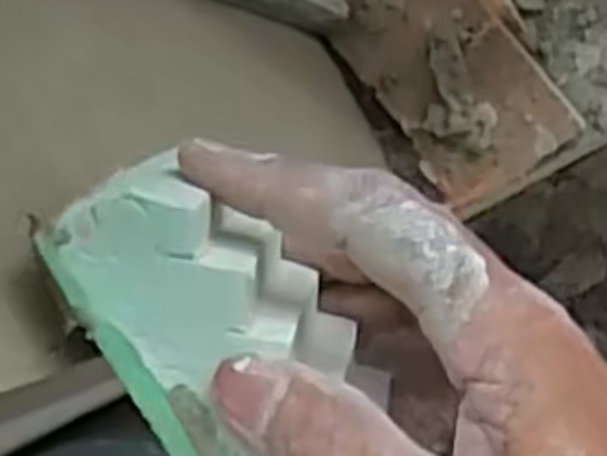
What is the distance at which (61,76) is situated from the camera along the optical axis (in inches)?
14.32

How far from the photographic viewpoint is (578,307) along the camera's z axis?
0.91m

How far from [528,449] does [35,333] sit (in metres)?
0.12

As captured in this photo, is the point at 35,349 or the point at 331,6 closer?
the point at 35,349

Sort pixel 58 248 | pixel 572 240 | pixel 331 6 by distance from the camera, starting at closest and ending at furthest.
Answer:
pixel 58 248 → pixel 331 6 → pixel 572 240

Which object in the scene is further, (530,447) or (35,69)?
(35,69)

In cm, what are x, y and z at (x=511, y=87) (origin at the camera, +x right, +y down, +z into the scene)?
(11.4, -7.7, 63.9)

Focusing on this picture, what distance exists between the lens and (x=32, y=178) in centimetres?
31.8

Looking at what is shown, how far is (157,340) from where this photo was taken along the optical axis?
0.27 meters

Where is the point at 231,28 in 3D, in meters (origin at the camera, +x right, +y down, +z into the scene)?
(-0.032, -0.088, 0.528)

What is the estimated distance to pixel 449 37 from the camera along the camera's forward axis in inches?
25.40

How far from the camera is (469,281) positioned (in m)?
0.26

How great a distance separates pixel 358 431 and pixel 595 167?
66.1 cm

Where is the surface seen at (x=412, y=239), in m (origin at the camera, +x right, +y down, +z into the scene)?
(0.024, 0.003, 0.266)

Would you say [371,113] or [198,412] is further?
[371,113]

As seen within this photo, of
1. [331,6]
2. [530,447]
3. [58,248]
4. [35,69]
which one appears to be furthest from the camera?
[331,6]

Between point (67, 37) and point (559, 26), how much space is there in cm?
34.4

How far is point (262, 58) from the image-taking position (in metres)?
0.56

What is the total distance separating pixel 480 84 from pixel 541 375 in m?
0.41

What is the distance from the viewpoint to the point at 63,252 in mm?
273

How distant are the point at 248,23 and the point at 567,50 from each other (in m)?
0.19

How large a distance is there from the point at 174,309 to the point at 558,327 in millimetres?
86

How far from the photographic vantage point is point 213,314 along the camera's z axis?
27.3cm
